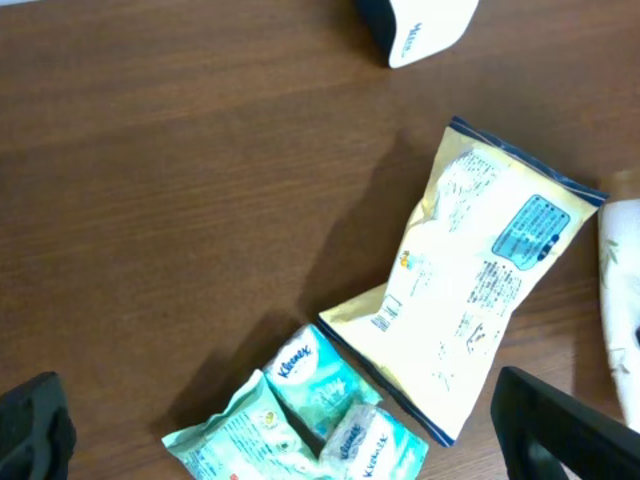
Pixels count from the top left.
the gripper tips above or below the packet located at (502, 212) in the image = below
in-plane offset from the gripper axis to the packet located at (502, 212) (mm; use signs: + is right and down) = (169, 54)
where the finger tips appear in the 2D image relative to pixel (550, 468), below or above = above
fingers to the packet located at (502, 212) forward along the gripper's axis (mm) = 238
